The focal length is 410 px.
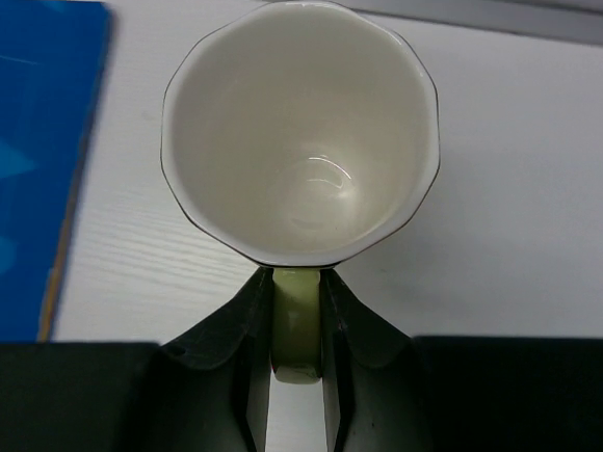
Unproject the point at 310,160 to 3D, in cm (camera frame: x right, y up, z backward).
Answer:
(0.4, 2.6, -16.1)

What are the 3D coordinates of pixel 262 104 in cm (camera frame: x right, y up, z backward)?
(-1.4, 4.3, -14.2)

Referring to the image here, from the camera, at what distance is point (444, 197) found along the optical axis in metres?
0.255

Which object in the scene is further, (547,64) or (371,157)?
(547,64)

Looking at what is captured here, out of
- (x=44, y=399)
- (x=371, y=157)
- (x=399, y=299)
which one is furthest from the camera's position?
(x=399, y=299)

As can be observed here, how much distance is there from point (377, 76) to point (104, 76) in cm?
21.1

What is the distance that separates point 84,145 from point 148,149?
4.2cm

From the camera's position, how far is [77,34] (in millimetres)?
268

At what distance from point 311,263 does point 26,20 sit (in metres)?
0.285

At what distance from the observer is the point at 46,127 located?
0.856 ft

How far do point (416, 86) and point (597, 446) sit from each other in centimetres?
11.7

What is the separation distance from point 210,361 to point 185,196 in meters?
0.065

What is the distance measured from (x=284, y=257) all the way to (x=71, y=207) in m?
0.196

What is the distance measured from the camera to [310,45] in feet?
0.432

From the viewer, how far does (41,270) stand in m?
0.252

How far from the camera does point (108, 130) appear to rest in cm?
26.2

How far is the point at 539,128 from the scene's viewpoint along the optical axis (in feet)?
0.852

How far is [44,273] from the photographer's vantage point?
0.251m

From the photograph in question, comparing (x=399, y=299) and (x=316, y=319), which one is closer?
(x=316, y=319)

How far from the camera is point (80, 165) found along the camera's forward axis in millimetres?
259

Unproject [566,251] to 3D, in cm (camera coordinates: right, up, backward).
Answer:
(16.2, -1.6, -25.1)

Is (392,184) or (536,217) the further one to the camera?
(536,217)

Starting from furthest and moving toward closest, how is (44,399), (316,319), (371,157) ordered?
1. (371,157)
2. (316,319)
3. (44,399)
